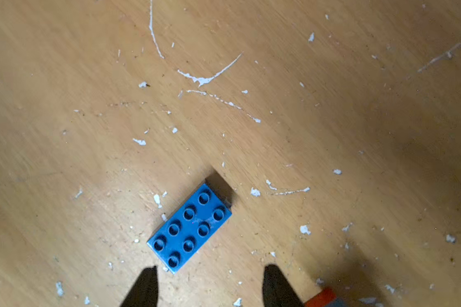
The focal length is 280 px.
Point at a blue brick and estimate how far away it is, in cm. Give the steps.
Position in the image: (196, 221)
Endpoints: (160, 258), (218, 198)
Apparent size = sqrt((218 - 160)^2 + (258 - 198)^2) = 83 px
Real size: about 6.2 cm
Distance = focal length * real size / apparent size = 280 * 6.2 / 83 = 20.9 cm
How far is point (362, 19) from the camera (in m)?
0.231
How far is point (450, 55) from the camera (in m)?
0.228
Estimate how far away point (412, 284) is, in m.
0.225
